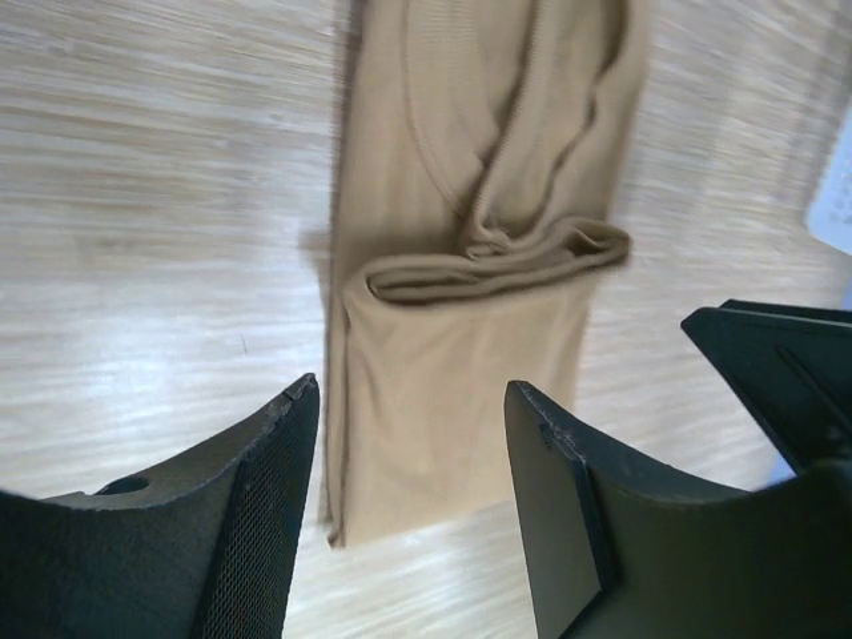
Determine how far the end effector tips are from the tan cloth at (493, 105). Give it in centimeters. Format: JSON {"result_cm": 15.8}
